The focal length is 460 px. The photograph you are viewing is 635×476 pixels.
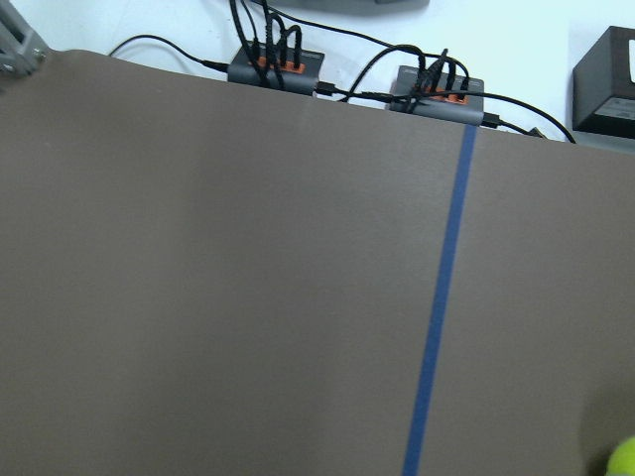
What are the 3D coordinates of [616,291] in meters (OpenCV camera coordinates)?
(0.222, 0.041, 0.338)

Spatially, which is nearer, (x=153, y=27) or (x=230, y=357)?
(x=230, y=357)

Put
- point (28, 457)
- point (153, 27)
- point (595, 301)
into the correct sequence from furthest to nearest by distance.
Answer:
point (153, 27) > point (595, 301) > point (28, 457)

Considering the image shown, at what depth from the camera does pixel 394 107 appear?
1.505 ft

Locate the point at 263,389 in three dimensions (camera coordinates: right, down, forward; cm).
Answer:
(-3.8, 10.7, 31.9)

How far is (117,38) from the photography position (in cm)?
50.8

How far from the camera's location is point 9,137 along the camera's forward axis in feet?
1.221

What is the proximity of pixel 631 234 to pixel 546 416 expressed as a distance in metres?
0.155

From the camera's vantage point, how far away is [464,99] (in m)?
0.462

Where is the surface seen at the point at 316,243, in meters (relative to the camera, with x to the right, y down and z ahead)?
(-0.001, 0.005, 0.348)

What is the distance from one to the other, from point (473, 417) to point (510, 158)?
201mm

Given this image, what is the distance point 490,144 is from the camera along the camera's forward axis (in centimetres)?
37.1

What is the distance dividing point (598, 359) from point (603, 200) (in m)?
0.123

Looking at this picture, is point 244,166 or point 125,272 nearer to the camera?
point 125,272

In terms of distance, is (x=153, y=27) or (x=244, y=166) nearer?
(x=244, y=166)

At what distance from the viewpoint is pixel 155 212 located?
1.164 ft

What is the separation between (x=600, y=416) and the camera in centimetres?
31.5

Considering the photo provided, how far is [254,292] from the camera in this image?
0.338 metres

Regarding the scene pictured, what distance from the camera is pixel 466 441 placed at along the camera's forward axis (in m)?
0.310

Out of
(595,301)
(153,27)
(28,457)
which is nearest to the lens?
(28,457)

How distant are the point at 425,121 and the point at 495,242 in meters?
0.113

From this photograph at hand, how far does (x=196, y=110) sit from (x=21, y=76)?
0.155 meters

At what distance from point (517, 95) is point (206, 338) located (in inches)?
16.12
